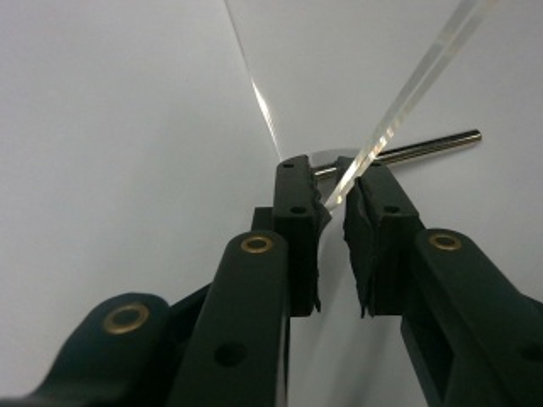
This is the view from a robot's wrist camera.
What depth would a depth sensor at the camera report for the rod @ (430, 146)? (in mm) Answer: 130
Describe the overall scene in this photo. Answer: A dark two-fingered gripper reaches in from the bottom of the view over a plain, pale surface. A shiny metal rod lies near the fingertips, and a clear, glossy strip stretches up and away from them.
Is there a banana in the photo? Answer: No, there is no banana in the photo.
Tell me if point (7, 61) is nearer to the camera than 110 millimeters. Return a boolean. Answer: false
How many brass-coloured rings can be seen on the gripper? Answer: Three rings.
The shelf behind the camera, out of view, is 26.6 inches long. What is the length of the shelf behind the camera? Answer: The shelf behind the camera is 26.6 inches long.
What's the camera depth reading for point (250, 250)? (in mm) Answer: 77
